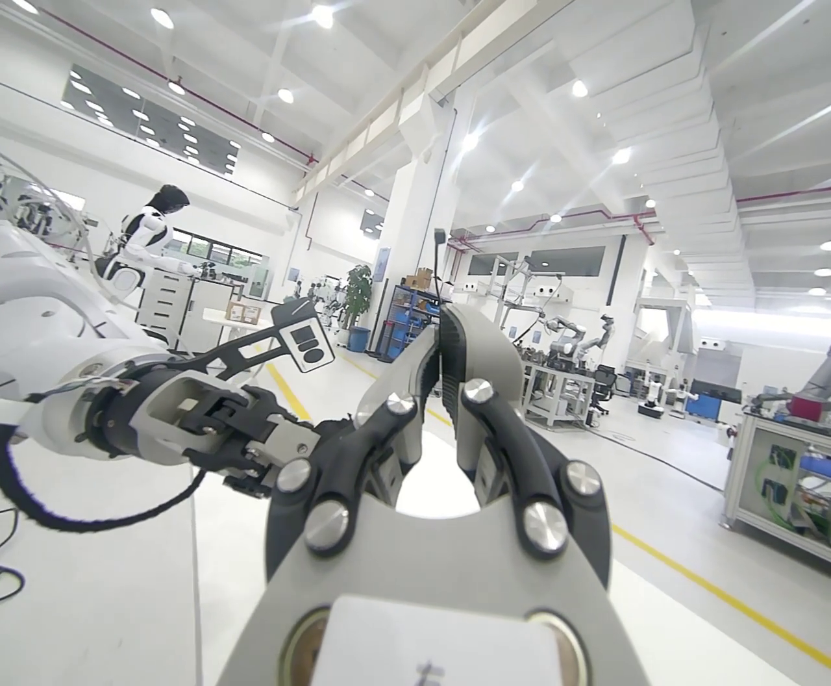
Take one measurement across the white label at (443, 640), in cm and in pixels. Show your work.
Physical size ≈ 3.5 cm
Edge pixels: (323, 640), (555, 640)
Size in the image = 555 - 323 = 232 px
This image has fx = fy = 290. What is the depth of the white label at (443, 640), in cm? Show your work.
Depth = focal length × physical size / size in the image = 290 × 3.5 / 232 = 4.4 cm
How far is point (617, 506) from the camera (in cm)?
223.5
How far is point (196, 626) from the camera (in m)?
0.275
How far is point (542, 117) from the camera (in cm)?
425.3
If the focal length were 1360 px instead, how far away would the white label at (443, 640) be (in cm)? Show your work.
Depth = focal length × physical size / size in the image = 1360 × 3.5 / 232 = 20.5 cm
